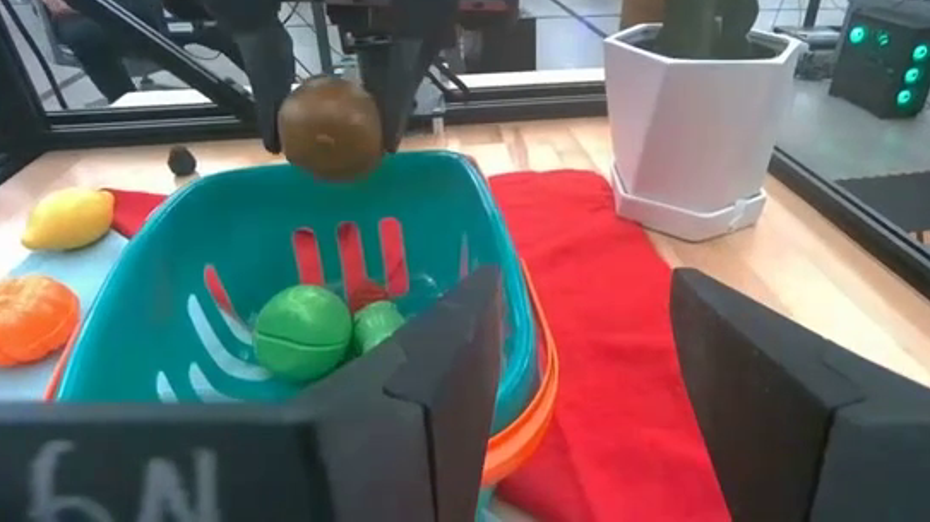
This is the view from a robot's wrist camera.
### how far left-right is the small teal plastic basket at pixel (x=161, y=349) relative to the hand
Tell me briefly.
Estimate: 0.176 m left.

### the move, not forward, that aims the claw at the green ball at pixel (x=302, y=324)? Tell me briefly.
Roughly 0.129 m left and 0.100 m down.

### distance gripper fingertips→the white hexagonal pot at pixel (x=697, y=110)? Tell me briefly.
That's about 0.305 m.

